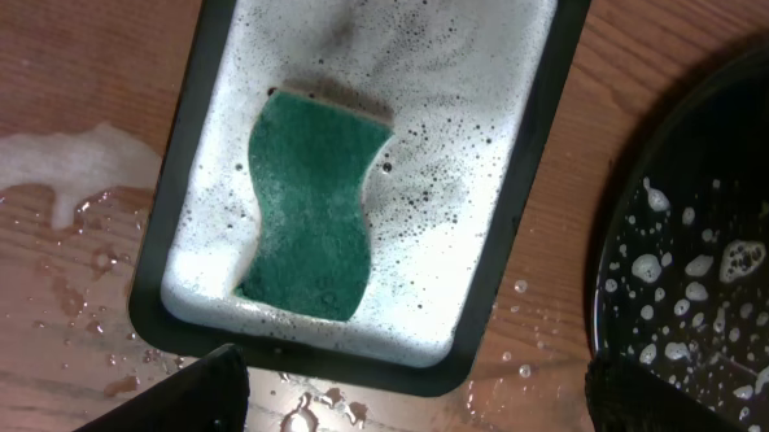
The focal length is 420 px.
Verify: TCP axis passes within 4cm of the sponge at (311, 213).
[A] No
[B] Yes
A
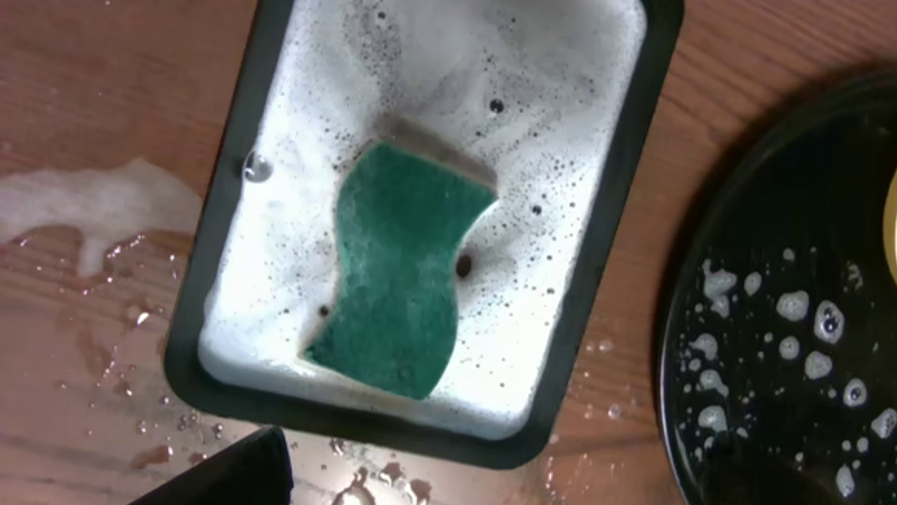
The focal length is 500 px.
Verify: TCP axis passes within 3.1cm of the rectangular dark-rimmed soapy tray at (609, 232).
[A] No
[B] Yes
A
